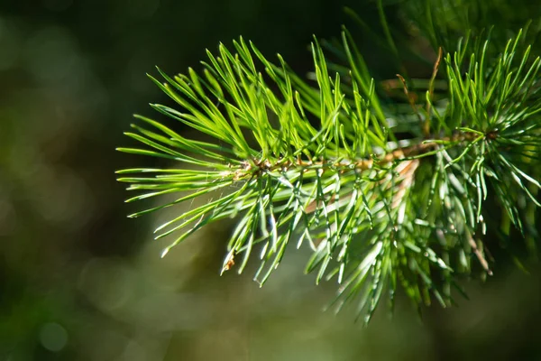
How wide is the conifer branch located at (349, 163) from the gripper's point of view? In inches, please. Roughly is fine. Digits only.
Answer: 4
